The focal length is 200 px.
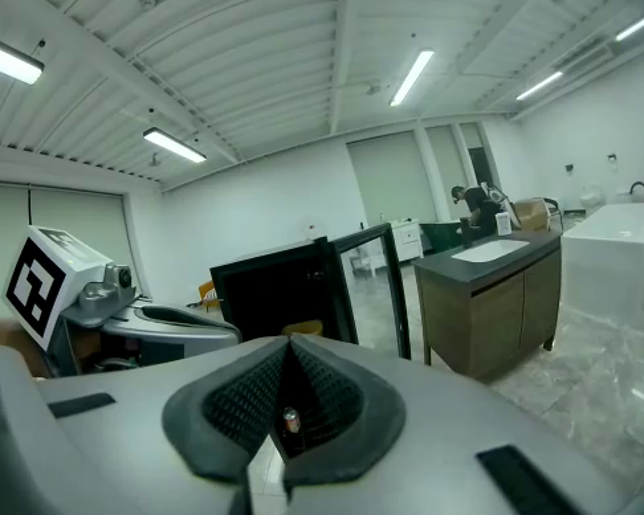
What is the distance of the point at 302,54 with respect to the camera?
4.966 ft

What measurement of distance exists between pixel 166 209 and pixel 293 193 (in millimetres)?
2809

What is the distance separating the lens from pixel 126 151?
6.130 feet

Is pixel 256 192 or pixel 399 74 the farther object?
pixel 256 192

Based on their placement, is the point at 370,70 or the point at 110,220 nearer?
the point at 370,70

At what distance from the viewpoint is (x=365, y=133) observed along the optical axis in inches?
145.27

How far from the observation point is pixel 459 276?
0.82m

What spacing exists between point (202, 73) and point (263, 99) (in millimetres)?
956

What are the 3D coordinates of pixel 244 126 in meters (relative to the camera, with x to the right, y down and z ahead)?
(-1.184, -2.064, 2.605)

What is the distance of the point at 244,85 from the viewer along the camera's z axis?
1721 millimetres

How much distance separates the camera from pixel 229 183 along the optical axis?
11.682 feet

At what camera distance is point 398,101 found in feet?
8.09

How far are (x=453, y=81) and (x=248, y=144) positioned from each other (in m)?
3.78

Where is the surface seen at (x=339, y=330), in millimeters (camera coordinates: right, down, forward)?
(53, 209, 569)

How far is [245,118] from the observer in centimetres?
240.5

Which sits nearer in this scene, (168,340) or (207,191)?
(168,340)

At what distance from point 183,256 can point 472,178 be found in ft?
21.55
